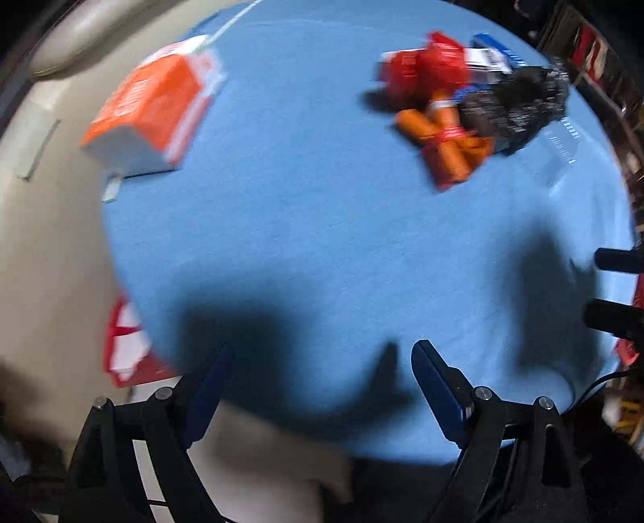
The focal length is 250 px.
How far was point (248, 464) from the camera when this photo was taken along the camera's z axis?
2.171 feet

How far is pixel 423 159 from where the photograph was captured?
15.4cm

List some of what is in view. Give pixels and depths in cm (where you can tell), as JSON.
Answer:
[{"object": "blue table", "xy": [322, 225], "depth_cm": 15.1}, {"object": "beige cushion", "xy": [44, 225]}]

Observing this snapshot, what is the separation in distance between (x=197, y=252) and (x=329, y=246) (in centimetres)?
9.1

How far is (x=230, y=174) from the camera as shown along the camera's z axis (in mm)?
165

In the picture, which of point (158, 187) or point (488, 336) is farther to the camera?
point (158, 187)

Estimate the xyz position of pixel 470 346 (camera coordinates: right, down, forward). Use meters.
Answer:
(0.093, 0.044, 0.129)

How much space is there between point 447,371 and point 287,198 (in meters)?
0.136

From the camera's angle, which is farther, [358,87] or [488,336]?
[358,87]

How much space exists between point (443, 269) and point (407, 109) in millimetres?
138

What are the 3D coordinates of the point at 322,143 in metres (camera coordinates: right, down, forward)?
(0.001, -0.098, 0.163)

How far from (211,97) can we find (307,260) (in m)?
0.183

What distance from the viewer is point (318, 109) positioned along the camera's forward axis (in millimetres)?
171

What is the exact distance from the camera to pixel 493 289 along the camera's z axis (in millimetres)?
134

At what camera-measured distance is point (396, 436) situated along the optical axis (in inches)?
4.85

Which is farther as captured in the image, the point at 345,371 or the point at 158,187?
the point at 158,187

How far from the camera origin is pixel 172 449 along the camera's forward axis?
0.149ft

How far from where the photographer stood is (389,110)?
0.543 ft
